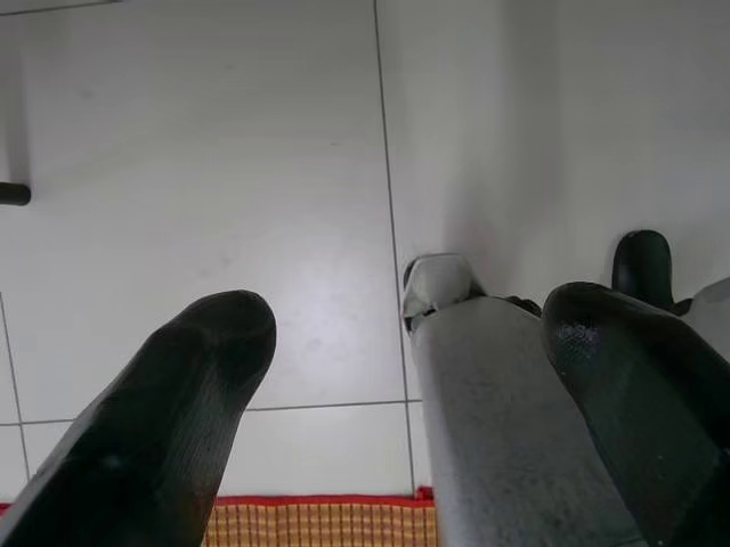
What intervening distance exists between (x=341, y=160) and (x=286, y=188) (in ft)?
0.263

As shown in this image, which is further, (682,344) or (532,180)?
(532,180)

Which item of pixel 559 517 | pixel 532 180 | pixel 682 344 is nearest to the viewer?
pixel 682 344

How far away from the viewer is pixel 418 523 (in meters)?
0.645

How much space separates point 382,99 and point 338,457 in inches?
19.00

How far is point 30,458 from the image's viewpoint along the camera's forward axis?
0.668 m

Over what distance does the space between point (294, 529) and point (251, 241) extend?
1.334 ft

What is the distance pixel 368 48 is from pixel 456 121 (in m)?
0.144

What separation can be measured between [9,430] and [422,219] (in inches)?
26.04

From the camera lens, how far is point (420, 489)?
0.629m

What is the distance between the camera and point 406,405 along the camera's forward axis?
63.4 centimetres

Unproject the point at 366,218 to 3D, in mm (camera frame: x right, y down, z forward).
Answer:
(-6, -72, 597)

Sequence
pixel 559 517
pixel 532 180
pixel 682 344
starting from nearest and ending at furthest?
1. pixel 682 344
2. pixel 559 517
3. pixel 532 180

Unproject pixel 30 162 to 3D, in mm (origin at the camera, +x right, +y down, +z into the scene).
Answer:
(-467, -153, 624)

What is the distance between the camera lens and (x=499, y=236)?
0.590 meters

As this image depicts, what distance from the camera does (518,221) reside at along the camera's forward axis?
588 mm

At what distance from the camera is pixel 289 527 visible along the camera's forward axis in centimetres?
64.8

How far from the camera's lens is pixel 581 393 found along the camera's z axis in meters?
0.090

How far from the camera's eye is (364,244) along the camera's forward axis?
0.601m

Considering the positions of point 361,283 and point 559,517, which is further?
point 361,283

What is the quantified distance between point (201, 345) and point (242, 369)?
0.013 metres

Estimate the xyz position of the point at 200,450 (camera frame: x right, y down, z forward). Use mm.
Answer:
(-25, 26, 67)

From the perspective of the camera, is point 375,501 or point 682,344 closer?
point 682,344
